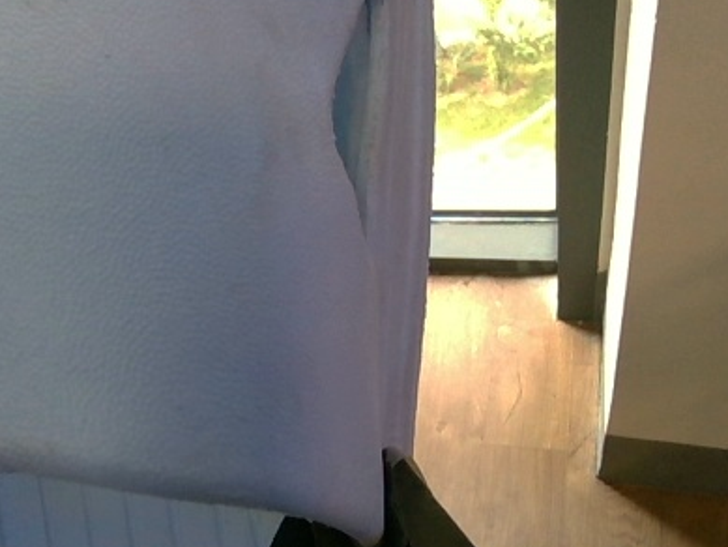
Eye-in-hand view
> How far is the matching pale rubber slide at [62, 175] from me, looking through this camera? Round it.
Roughly 7 centimetres.
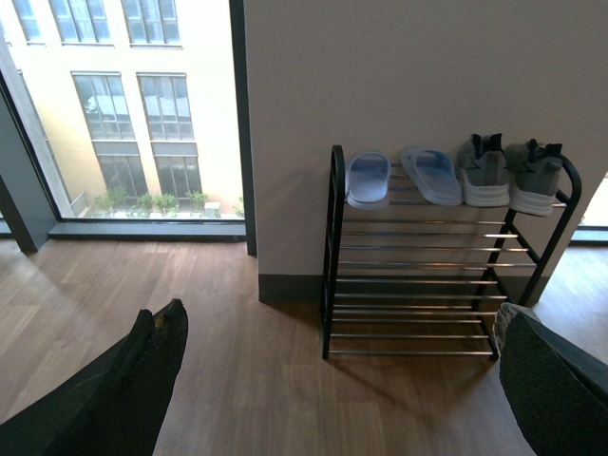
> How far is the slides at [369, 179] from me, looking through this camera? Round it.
Roughly 79 centimetres.
